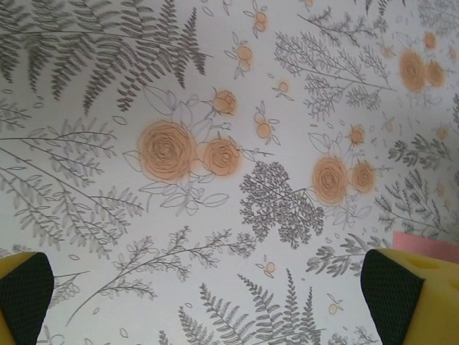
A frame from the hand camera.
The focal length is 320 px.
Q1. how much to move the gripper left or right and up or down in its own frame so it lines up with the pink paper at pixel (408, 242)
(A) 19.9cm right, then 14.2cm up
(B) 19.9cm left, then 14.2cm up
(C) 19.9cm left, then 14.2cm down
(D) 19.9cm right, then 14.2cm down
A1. D

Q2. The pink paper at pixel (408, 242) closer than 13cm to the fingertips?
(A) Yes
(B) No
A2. B

